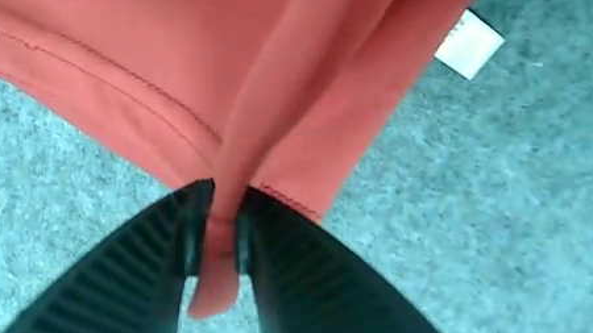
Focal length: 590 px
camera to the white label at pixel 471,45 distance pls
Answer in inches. 6.4
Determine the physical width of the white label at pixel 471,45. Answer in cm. 1.3
